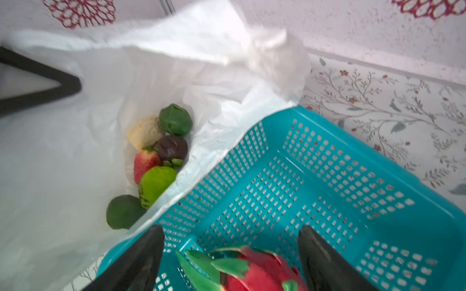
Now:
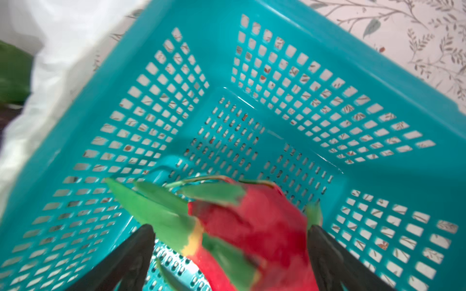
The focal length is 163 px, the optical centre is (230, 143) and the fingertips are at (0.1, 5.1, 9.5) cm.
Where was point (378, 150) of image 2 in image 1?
[385, 206]
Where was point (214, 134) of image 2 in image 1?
[267, 179]
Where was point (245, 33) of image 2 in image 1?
[295, 125]
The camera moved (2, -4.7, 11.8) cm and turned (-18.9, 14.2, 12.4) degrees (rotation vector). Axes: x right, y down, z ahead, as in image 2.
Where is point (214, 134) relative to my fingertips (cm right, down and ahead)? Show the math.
Match in image 1: (267, 179)
Lens distortion: small, but non-square pixels can throw off triangulation
Depth: about 20.3 cm
Right of the camera = (x - centre x) * depth / focal length = (214 - 230) * 20.3 / 163 = -2.0 cm
Down from the camera = (y - centre y) * depth / focal length = (134 - 143) * 20.3 / 163 = -1.1 cm
From the fingertips = (right, down, depth) - fingertips = (-2.0, -1.1, 20.3) - (0.1, 5.1, 9.5) = (-2.1, -6.2, 10.8) cm
Between the fingers? no
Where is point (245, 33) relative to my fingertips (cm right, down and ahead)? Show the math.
Match in image 1: (295, 125)
Lens distortion: small, but non-square pixels can throw off triangulation
Depth: about 12.9 cm
Right of the camera: about 1.2 cm
Down from the camera: about -8.1 cm
From the fingertips = (right, down, depth) - fingertips = (1.2, -8.1, 12.9) - (0.1, 5.1, 9.5) = (1.1, -13.2, 3.4) cm
Between the fingers? no
